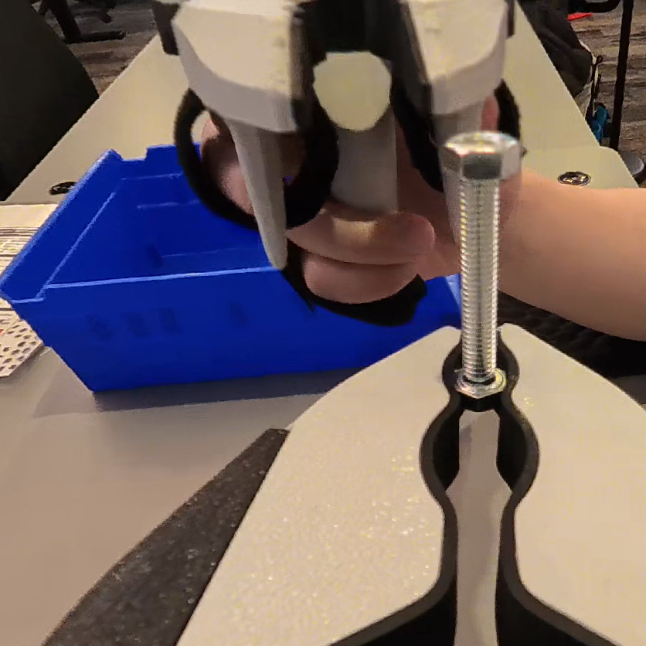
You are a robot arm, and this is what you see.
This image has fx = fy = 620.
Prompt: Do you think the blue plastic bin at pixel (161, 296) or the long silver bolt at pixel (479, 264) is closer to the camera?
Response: The long silver bolt

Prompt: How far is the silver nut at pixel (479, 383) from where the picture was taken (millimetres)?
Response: Roughly 107 mm

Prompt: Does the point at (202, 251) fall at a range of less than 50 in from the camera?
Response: Yes

